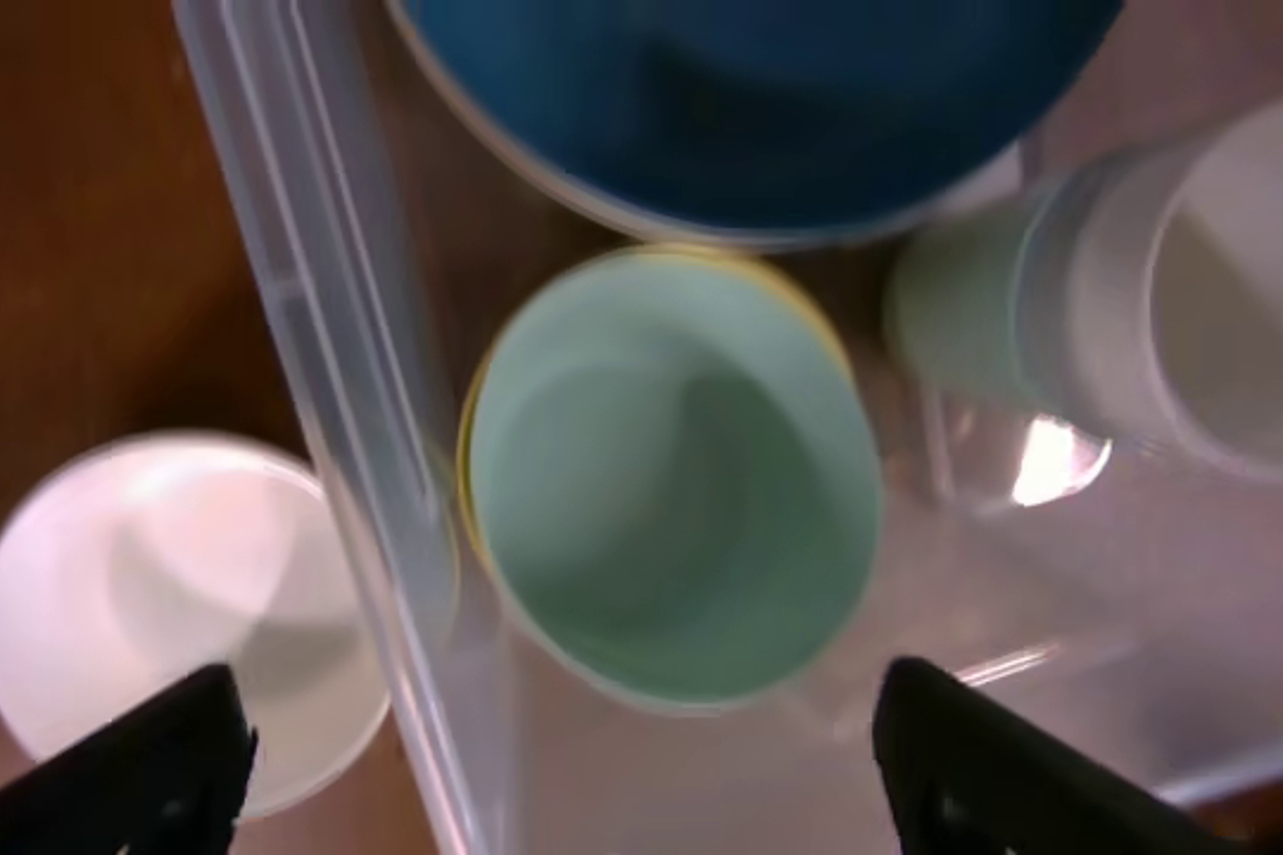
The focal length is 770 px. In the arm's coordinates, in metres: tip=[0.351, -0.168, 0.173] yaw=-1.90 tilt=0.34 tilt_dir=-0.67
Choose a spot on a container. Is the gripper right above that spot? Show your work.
Container: at (1120, 604)
Spot straight below the gripper: (505, 452)
Gap right in the picture: about 0.255 m
Gap up in the picture: about -0.066 m
Picture right, in the arm's axes = (cos(yaw), sin(yaw)) = (cos(-1.90), sin(-1.90)) = (-0.323, -0.946)
Picture up, in the arm's axes = (-sin(yaw), cos(yaw)) = (0.946, -0.323)
Move = gap right * picture right + gap up * picture up = 0.255 * (-0.323, -0.946) + (-0.066) * (0.946, -0.323) = (-0.145, -0.220) m
Target = tip + move = (0.351, -0.168) + (-0.145, -0.220) = (0.206, -0.388) m
Length of the move = sqrt((-0.145)^2 + (-0.220)^2) = 0.263 m
Lined up (within 0.02 m)? 0.263 >= 0.02, so no
